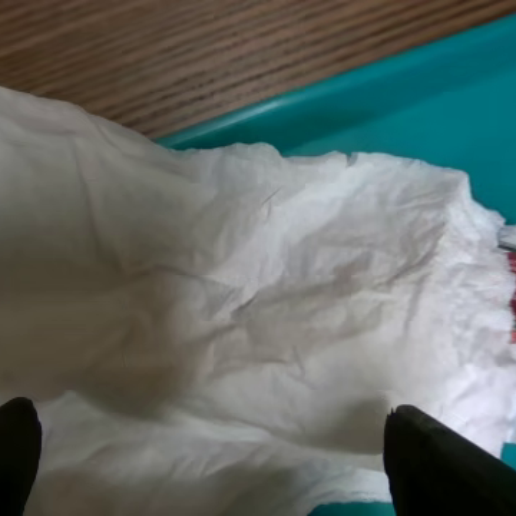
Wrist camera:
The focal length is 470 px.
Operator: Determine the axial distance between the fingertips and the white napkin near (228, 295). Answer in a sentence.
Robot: The approach-axis offset between the TCP and the white napkin near (228, 295) is 2.8 cm.
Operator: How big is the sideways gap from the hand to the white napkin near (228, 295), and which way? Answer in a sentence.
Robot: In the left-right direction, the white napkin near (228, 295) is displaced from the claw by 0.4 cm right.
